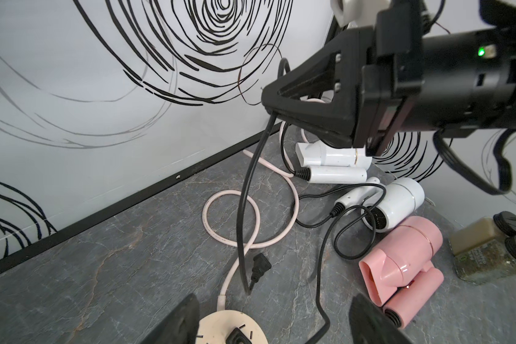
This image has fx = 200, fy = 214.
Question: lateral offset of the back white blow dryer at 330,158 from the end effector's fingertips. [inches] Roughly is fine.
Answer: Best guess: 4in to the right.

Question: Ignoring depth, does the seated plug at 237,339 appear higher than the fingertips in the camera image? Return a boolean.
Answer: False.

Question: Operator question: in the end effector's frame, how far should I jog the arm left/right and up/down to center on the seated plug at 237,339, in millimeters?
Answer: Move the gripper 44mm to the left and 162mm down.

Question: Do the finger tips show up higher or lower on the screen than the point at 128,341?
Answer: The finger tips are higher in the picture.

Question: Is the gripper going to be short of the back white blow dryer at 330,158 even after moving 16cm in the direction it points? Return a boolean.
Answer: True

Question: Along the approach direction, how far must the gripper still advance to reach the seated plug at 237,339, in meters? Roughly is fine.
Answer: 0.07m more.

